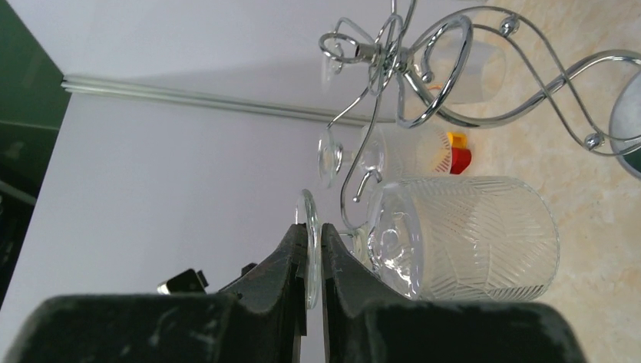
Quick one: how much further out is point (523,173) than point (628,97) in centimetres? Answer in JSON.
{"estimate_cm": 15}
Point (282,189) — depth in centimetres? Answer in JSON.
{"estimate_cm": 94}
Depth-wise, which is further back, point (249,323) or point (219,255)? Answer in JSON.
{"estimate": "point (219,255)"}
From this vantage point, how far off is point (262,121) in centimetres? Answer in JSON.
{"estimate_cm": 99}
Less than 35 centimeters between the lens and point (206,257)? Answer in JSON.
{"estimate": false}
Estimate how far point (628,97) lies from point (282,189) in the physical scene. Answer in centimetres. Answer in JSON.
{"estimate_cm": 74}
